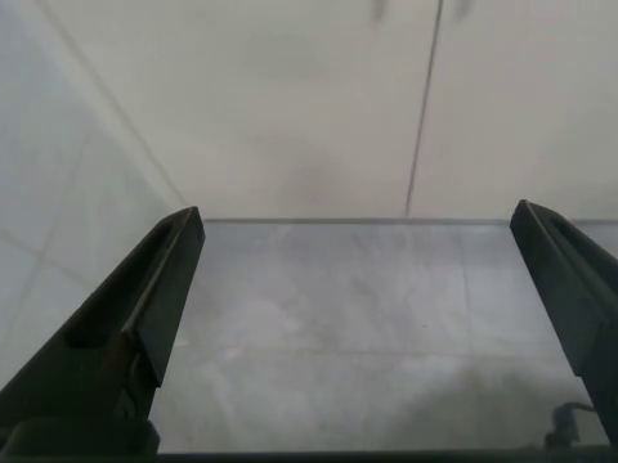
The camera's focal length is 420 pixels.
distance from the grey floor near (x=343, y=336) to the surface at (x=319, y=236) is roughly 8.5 inches
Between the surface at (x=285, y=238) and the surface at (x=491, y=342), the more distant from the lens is the surface at (x=285, y=238).
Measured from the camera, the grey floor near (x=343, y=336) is 30.3 inches away.
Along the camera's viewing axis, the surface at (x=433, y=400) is 27.6 inches out.
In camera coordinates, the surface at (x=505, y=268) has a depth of 31.8 inches.
